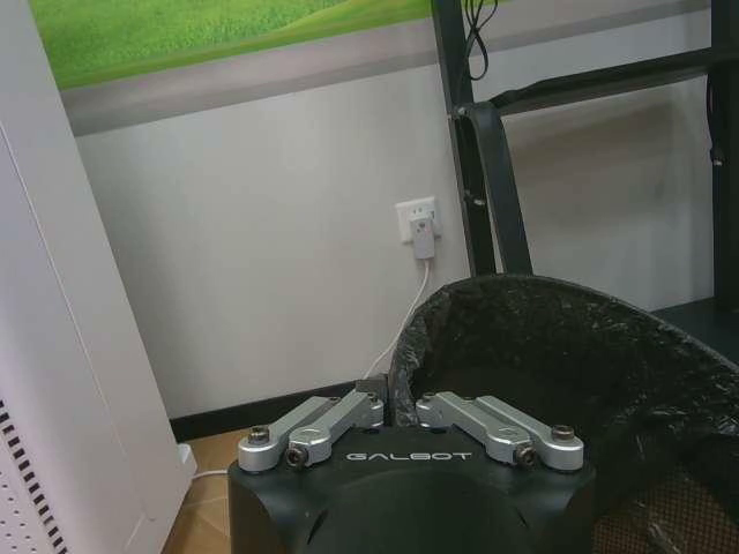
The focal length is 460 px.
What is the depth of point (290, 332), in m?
1.009
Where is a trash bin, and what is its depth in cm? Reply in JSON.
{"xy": [562, 351], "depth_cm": 29.3}
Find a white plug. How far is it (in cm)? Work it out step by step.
Pixel: (422, 225)
Edges: (420, 215), (425, 258)
Size in the image = sqrt((425 - 420)^2 + (258 - 215)^2) = 43 px
True size ≈ 9.1 cm
Distance = focal length * true size / size in the image = 460 * 9.1 / 43 = 97.3 cm
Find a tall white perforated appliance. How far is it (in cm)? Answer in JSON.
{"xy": [96, 476], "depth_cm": 53.6}
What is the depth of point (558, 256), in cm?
101.1
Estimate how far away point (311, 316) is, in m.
1.003
